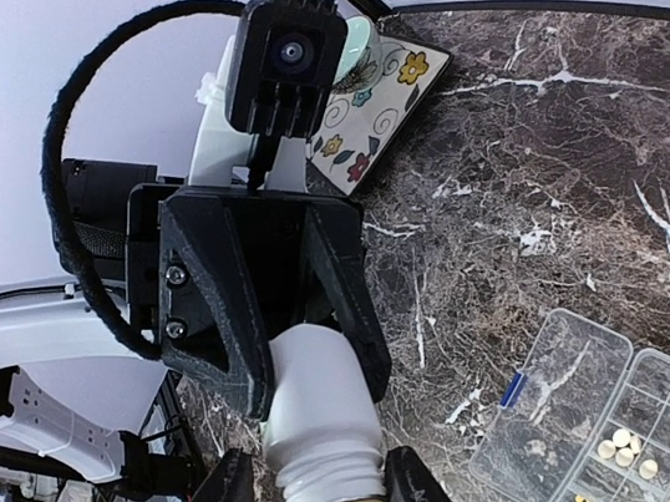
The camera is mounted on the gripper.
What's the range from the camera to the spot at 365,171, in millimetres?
476 millimetres
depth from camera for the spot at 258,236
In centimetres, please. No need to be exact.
16 centimetres
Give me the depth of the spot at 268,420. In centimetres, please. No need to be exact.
9 centimetres
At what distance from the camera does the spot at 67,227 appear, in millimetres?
112 millimetres
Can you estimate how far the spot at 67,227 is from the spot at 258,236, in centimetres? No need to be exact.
7 centimetres
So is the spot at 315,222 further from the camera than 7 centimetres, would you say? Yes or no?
Yes
